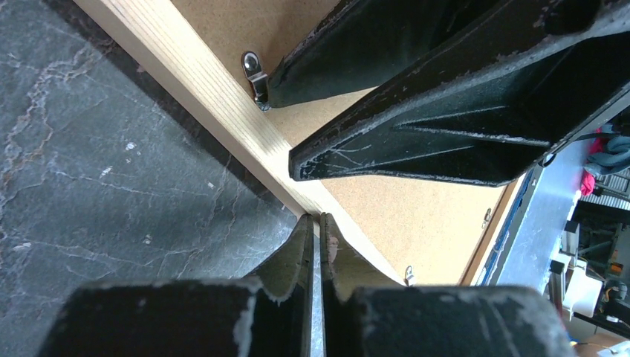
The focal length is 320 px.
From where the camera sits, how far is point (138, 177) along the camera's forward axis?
11.0 cm

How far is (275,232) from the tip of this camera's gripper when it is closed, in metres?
0.023

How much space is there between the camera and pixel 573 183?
744mm

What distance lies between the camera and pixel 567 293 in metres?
0.910

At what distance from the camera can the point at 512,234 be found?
17.83 inches

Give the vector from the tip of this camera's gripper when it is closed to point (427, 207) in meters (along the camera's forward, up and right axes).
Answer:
(0.091, -0.002, 0.082)

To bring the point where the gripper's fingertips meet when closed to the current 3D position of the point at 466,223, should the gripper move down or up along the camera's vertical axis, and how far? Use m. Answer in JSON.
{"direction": "down", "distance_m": 0.023}

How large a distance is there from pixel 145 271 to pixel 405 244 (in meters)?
0.168

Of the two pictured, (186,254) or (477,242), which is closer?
(186,254)

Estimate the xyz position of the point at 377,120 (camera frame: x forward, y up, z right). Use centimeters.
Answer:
(8.8, 1.6, 1.6)

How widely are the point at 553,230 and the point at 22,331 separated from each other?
842mm

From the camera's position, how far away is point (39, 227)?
0.310 ft

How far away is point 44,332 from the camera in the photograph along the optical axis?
0.101m

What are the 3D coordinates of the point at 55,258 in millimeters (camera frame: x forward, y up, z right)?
(99, -24, -82)

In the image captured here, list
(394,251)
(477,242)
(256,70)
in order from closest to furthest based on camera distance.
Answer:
(256,70) → (394,251) → (477,242)

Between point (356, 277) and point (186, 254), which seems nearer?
point (356, 277)

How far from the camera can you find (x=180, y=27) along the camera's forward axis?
9.0cm

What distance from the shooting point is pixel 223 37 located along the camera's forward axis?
0.360 ft

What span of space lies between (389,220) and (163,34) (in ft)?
0.536

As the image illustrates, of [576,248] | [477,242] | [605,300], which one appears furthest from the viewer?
[605,300]

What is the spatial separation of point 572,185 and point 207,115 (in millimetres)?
890

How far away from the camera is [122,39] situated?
0.092 m

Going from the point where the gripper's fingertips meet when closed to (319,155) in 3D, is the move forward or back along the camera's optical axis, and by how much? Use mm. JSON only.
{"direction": "back", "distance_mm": 51}

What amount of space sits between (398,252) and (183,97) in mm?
176

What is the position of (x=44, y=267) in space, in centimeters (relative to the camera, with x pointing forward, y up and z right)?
(9.7, -2.7, -8.5)

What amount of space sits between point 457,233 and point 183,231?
247 mm

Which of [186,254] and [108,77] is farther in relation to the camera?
[186,254]
